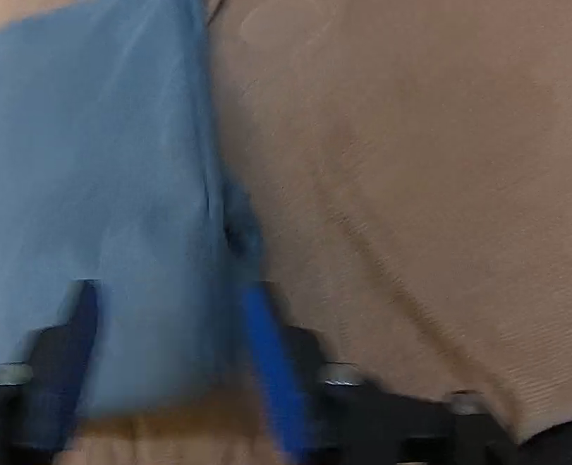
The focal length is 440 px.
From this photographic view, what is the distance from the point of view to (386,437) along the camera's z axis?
0.203 ft

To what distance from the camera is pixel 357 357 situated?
18.2 centimetres

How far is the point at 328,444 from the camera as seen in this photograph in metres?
0.06

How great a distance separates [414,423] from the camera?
0.215 feet

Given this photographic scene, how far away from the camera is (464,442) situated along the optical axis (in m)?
0.06

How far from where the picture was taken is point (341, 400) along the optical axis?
0.07 metres

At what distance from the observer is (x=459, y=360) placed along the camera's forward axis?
0.17 metres

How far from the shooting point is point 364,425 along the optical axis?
2.52 inches
